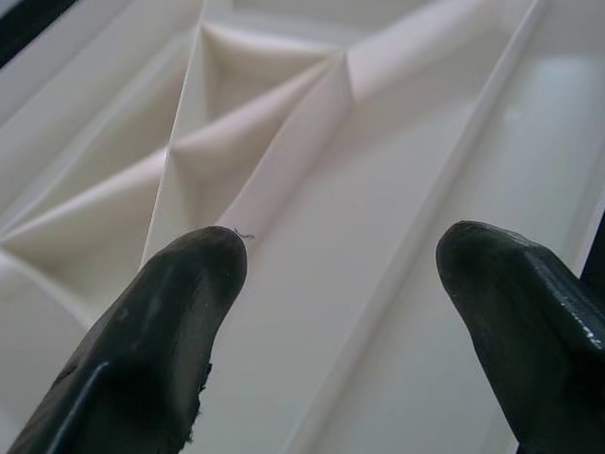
### Report the depth value at the point at column 15, row 188.
[a] 22 centimetres
[b] 46 centimetres
[c] 32 centimetres
[a] 22 centimetres

### Give me the depth of the point at column 4, row 217.
[a] 53 centimetres
[b] 21 centimetres
[c] 34 centimetres
[d] 83 centimetres
[b] 21 centimetres

### What's the straight distance from the point at column 458, row 230 over to the point at column 4, row 217?
[a] 15 centimetres
[b] 6 centimetres
[c] 10 centimetres
[d] 23 centimetres
[d] 23 centimetres

### Estimate the distance from the camera to the point at column 550, row 433.
[a] 12 centimetres
[b] 6 centimetres
[c] 2 centimetres
[d] 3 centimetres
[b] 6 centimetres

### Say the depth of the point at column 116, row 122.
[a] 15 centimetres
[b] 23 centimetres
[b] 23 centimetres

